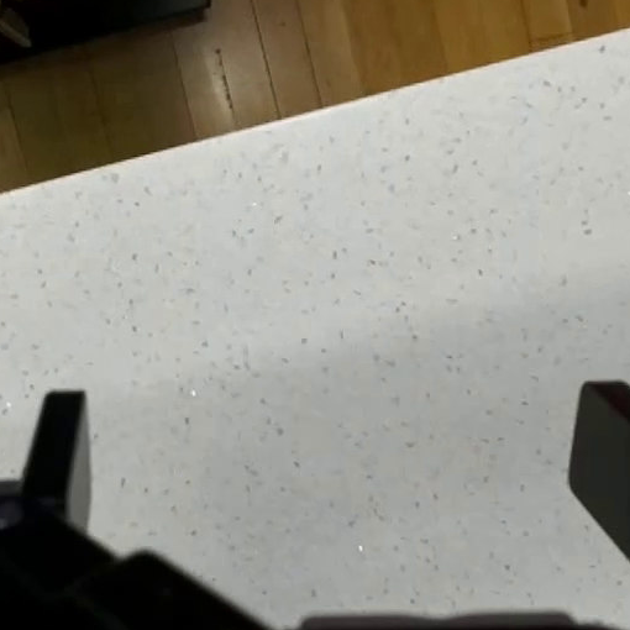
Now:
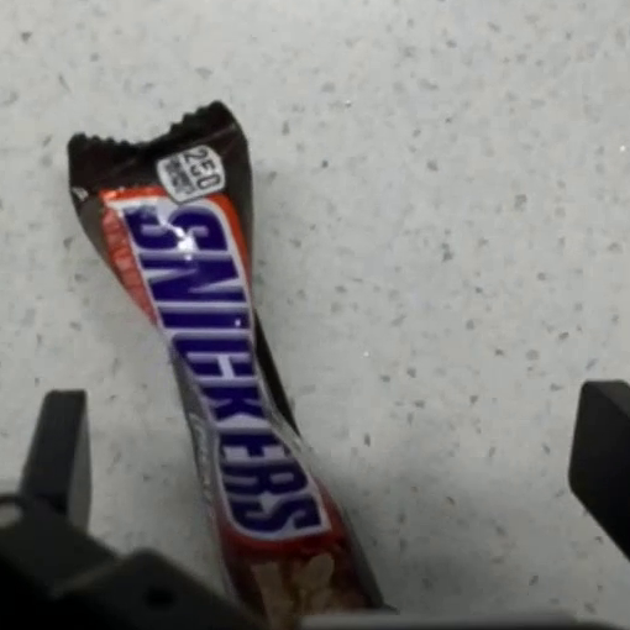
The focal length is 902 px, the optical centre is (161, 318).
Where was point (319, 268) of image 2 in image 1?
out of view
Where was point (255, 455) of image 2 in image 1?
out of view
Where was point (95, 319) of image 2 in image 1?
out of view
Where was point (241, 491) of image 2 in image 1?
out of view
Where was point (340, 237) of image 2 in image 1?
out of view
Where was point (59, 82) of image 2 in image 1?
hidden
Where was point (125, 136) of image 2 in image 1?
hidden
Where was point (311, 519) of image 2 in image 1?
out of view
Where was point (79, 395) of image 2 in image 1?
on the gripper
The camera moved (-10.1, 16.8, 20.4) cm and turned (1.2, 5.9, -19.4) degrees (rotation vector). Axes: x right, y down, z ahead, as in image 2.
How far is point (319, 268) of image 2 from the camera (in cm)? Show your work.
Match in image 1: out of view, so can't triangulate
Depth by eye ≈ 20.5 cm
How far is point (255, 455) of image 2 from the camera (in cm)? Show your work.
Match in image 1: out of view, so can't triangulate
Depth by eye ≈ 17.7 cm
